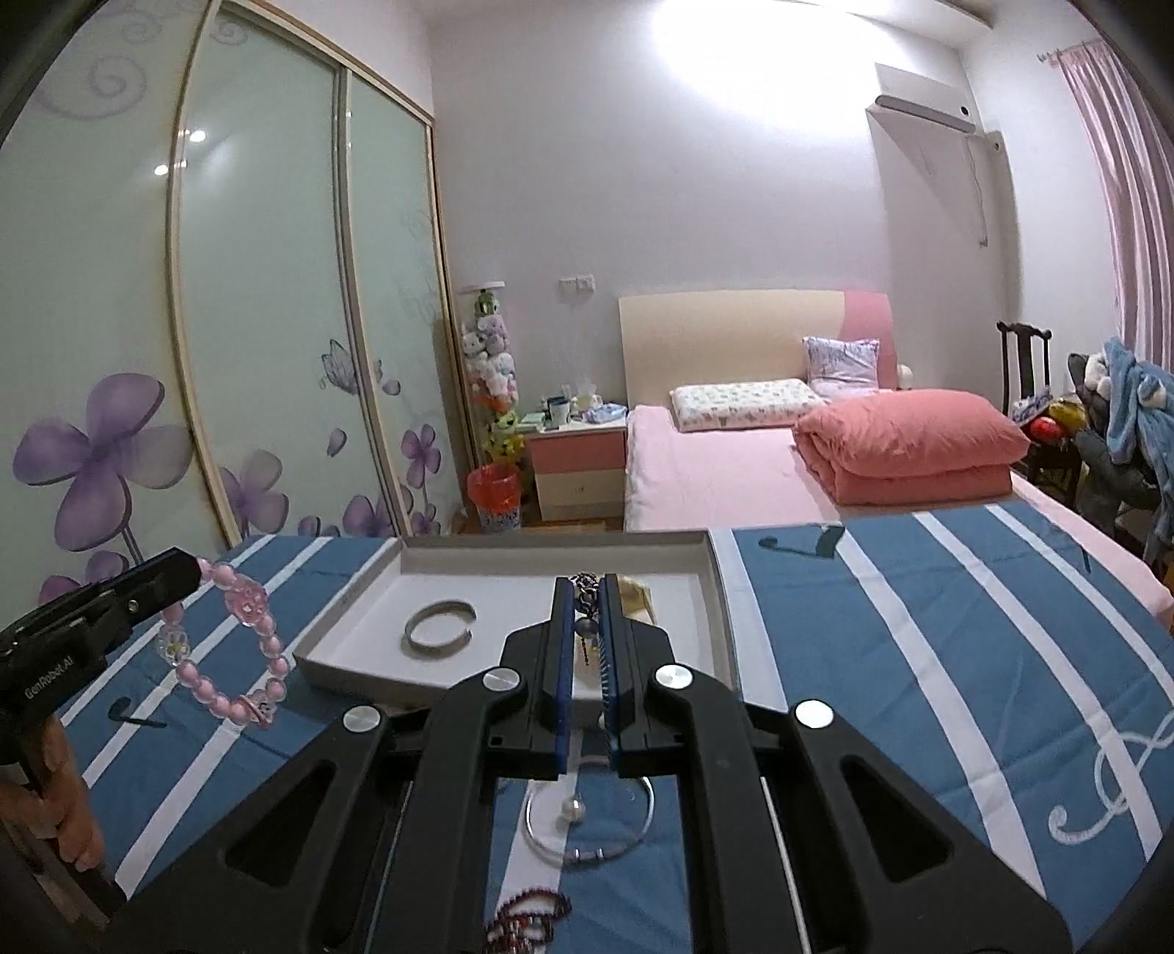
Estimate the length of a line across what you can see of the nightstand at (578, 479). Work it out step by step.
True size ~ 47.2 cm
Edges: (576, 421), (580, 518)
Apparent size = sqrt((580 - 576)**2 + (518 - 421)**2) = 97 px
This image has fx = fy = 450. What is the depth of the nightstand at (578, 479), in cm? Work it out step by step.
Distance from the camera = focal length * true size / apparent size = 450 * 47.2 / 97 = 219.0 cm
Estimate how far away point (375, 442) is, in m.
1.59
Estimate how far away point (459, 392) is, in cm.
236.8
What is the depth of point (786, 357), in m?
2.06
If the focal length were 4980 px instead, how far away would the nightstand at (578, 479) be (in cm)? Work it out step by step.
Distance from the camera = focal length * true size / apparent size = 4980 * 47.2 / 97 = 2423.3 cm
